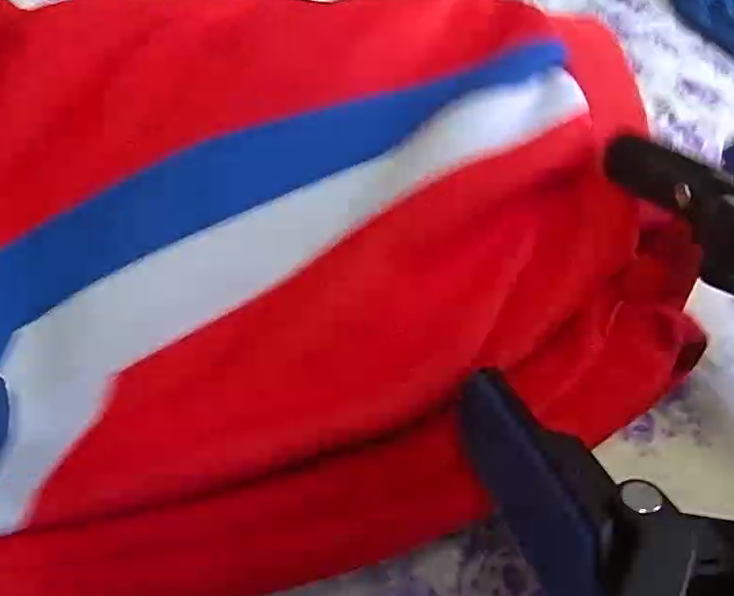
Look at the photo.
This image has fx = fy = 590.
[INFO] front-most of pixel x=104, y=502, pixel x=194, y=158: pixel x=104, y=502
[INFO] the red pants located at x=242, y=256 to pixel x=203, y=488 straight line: 0.050 metres
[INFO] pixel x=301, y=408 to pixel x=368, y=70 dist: 0.094 metres
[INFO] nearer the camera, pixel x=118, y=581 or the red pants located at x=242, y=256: pixel x=118, y=581
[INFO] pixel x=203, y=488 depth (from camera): 0.104 metres
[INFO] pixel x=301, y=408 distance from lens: 0.113 metres
